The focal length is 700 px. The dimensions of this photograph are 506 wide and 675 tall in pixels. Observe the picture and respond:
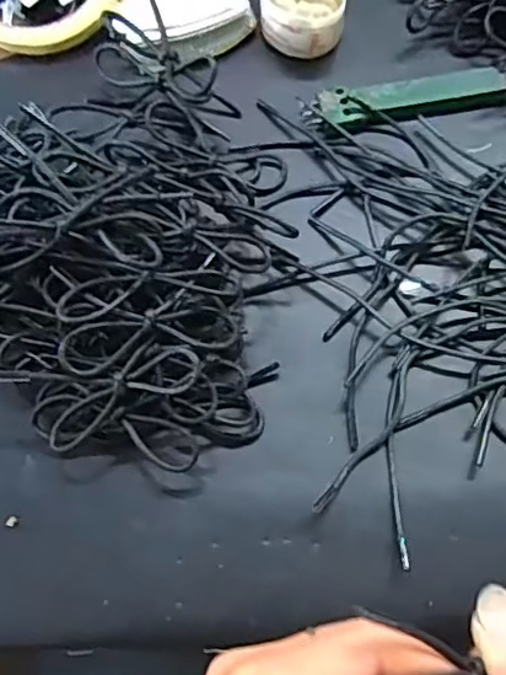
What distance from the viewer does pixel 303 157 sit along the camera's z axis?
0.366m

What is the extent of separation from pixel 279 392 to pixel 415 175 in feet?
0.426

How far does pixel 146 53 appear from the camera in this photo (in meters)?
0.358

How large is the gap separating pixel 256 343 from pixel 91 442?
8.6 centimetres

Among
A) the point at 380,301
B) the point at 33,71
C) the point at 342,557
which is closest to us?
the point at 342,557

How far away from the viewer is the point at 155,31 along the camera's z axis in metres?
0.367

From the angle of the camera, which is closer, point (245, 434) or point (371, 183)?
point (245, 434)

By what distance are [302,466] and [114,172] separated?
0.148 meters

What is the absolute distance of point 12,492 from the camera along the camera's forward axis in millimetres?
292

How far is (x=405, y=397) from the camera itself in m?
0.306

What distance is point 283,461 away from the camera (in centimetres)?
29.5

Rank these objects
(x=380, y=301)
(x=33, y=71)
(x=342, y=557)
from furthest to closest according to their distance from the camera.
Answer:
(x=33, y=71)
(x=380, y=301)
(x=342, y=557)

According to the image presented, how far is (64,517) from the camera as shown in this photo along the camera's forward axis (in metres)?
0.289

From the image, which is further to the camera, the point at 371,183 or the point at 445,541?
the point at 371,183

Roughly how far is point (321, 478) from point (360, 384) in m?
0.049

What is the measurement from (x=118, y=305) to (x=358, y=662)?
0.536 feet

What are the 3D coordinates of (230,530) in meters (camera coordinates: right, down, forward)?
(-0.009, 0.079, 0.283)

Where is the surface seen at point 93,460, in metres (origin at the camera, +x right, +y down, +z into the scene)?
(-0.067, 0.052, 0.297)

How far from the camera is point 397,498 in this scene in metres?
0.285

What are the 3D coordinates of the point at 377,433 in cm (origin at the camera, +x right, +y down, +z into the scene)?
(5.4, 4.2, 29.8)

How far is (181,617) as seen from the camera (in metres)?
0.270

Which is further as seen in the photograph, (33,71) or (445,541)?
(33,71)
